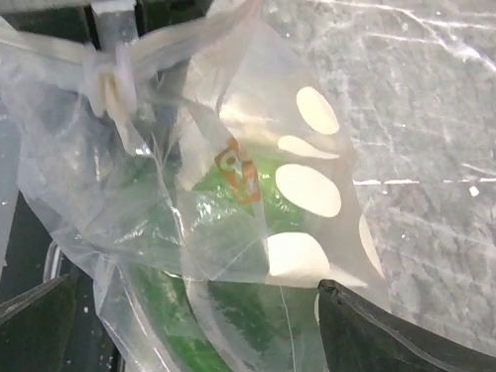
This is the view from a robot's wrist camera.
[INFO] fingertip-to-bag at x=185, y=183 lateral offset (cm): 0.2 left
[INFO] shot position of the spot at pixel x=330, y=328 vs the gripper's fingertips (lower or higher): lower
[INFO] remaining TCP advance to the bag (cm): 1.8
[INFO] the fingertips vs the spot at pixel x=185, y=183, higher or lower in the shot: lower
